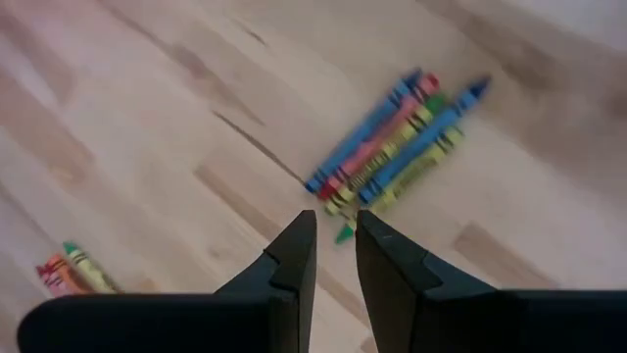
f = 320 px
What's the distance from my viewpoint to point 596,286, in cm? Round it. 15 cm
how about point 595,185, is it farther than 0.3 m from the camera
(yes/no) no
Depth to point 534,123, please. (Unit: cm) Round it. 16 cm
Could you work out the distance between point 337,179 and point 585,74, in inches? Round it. 5 in
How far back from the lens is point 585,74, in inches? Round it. 6 in
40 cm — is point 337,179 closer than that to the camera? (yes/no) yes
